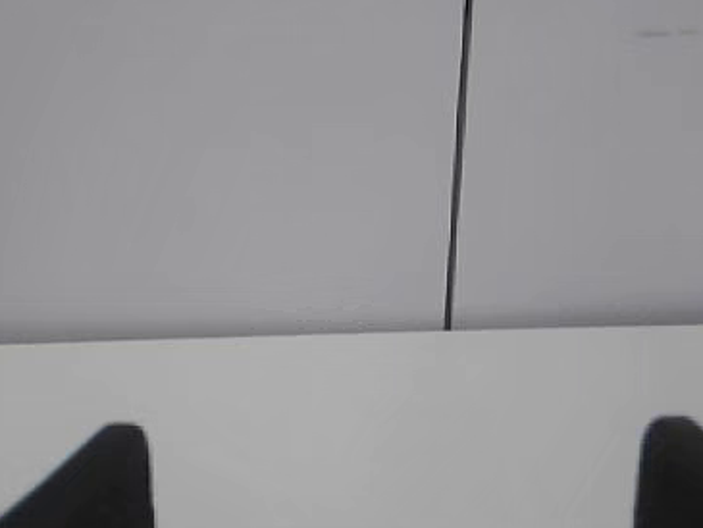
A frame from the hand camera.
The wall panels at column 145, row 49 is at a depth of 57.1 cm.
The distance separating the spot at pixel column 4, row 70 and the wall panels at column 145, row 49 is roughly 8.5 cm.
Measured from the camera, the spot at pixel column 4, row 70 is 57.4 cm away.
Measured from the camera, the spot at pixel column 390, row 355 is 64.7 cm away.
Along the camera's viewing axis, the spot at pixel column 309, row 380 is 62.5 cm out.
